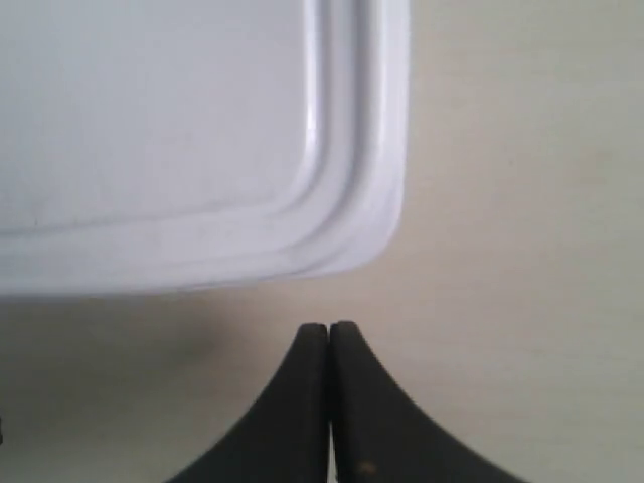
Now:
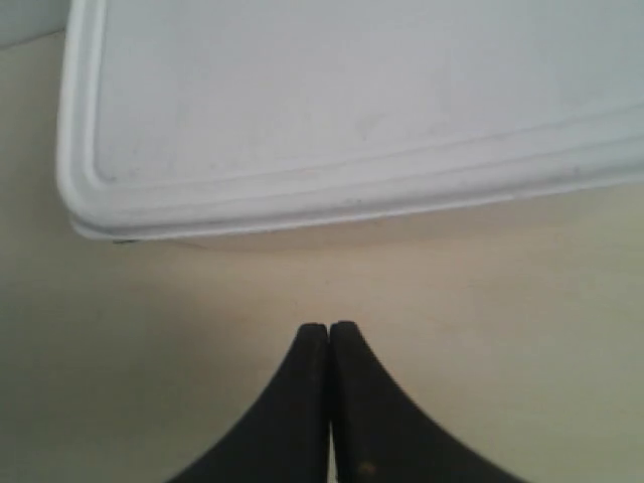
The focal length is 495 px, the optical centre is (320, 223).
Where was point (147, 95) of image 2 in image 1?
out of view
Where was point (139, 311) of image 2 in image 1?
out of view
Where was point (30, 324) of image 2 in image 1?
out of view
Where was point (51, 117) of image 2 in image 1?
out of view
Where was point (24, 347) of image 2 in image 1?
out of view
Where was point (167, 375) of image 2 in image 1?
out of view
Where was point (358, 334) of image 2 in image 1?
on the gripper
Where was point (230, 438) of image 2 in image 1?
on the gripper
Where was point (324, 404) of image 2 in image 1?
on the gripper
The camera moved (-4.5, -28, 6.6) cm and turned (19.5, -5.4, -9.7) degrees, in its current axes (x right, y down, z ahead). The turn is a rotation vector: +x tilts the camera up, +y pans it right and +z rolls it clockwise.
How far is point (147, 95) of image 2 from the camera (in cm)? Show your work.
Same point in image 1: out of view, so can't triangulate
Estimated depth: about 16.4 cm
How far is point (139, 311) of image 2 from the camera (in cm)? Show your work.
Same point in image 1: out of view, so can't triangulate
Estimated depth: about 23.0 cm
